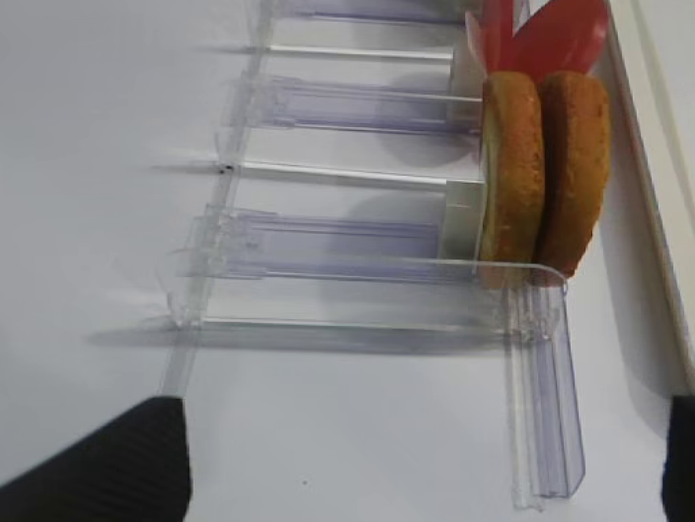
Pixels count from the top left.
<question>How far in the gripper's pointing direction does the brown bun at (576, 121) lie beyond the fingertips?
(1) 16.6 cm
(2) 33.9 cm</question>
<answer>1</answer>
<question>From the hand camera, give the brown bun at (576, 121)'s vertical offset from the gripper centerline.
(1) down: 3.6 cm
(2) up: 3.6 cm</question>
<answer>2</answer>
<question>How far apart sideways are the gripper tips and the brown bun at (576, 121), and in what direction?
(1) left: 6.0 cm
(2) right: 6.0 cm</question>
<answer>2</answer>
